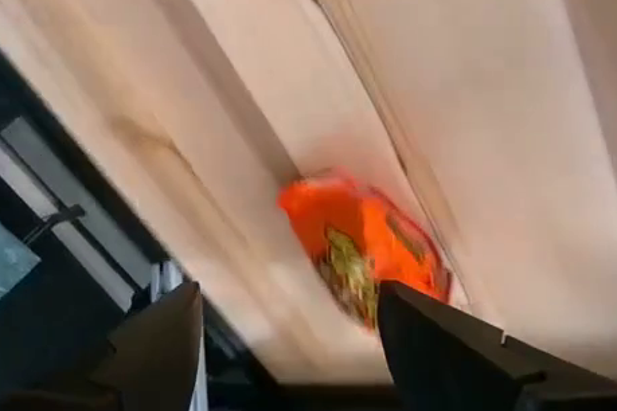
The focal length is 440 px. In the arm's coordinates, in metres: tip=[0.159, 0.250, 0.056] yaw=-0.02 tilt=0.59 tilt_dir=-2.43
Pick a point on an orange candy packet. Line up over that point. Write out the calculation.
Orange candy packet: pixel (367, 245)
Spot straight below the gripper: (355, 189)
Offset right in the image ≈ 0.009 m
Offset up in the image ≈ -0.013 m
Image right, in the arm's axes = (cos(yaw), sin(yaw)) = (cos(-0.02), sin(-0.02)) = (1.000, -0.020)
Image up, in the arm's axes = (-sin(yaw), cos(yaw)) = (0.020, 1.000)
Move = offset right · image right + offset up · image up = 0.009 · (1.000, -0.020) + (-0.013) · (0.020, 1.000) = (0.009, -0.013) m
New position = tip + move = (0.159, 0.250) + (0.009, -0.013) = (0.168, 0.237) m
Distance to move = √(0.009² + (-0.013)²) = 0.016 m
Lined up before moving (within 0.02 m)? 0.016 < 0.02, so yes
